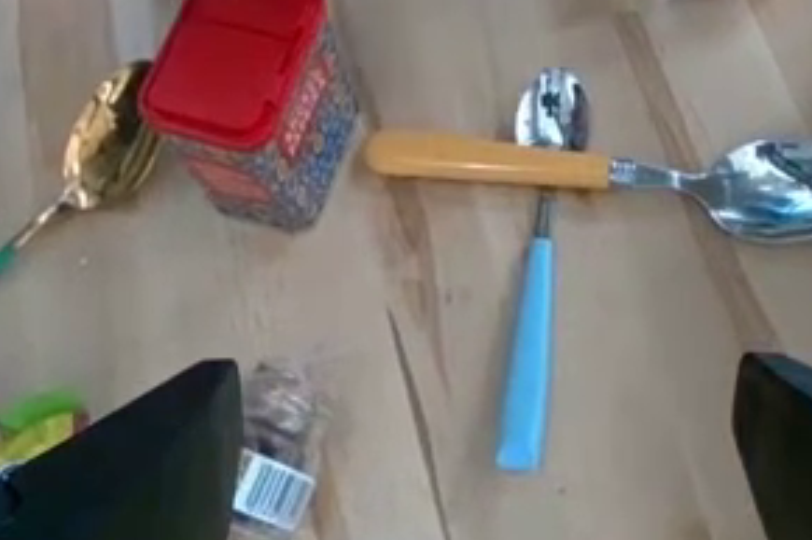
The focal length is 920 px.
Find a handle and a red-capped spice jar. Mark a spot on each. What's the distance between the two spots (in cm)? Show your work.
Handle: at (407, 155), depth ≈ 35.7 cm
Red-capped spice jar: at (250, 107), depth ≈ 28.9 cm
Offset across the image ≈ 4.9 cm
Depth offset = 35.7 - 28.9 = 6.8 cm
Total distance = √(offset across the image² + depth offset²) = √(4.9² + 6.8²) = 8.4 cm
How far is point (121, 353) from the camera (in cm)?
35.0
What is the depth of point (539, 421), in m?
0.314
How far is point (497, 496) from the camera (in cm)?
31.9
